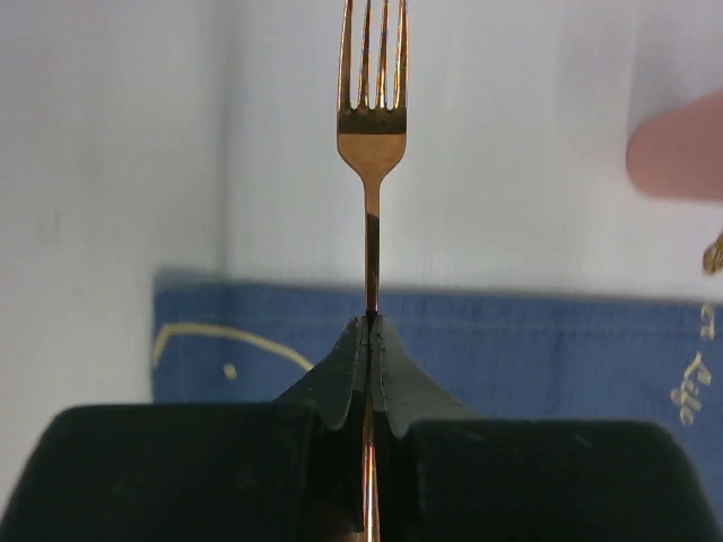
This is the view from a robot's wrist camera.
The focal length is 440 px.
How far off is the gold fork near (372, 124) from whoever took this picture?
approx. 5.6 in

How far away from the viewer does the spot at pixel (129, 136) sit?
approx. 9.6 in

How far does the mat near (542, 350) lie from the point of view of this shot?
approx. 12.0 in

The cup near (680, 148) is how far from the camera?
approx. 9.9 in

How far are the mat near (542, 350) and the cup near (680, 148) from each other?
approx. 5.9 in

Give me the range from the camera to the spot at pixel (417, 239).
approx. 11.1 in

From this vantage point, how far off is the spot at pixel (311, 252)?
approx. 10.6 in

